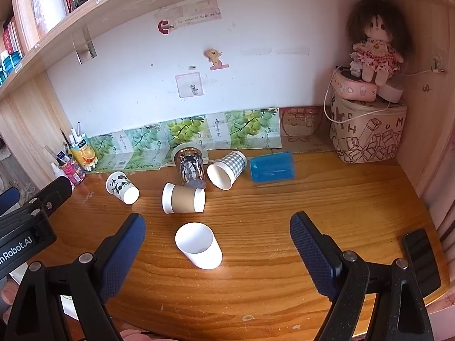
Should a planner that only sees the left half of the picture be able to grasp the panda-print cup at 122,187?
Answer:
yes
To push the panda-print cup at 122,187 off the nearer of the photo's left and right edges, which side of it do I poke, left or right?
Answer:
right
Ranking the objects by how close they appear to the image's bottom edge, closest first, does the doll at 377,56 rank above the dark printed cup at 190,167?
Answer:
no
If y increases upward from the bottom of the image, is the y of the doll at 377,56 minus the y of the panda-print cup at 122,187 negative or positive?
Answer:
positive
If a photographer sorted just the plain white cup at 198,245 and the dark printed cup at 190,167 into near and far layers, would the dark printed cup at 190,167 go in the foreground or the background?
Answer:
the background
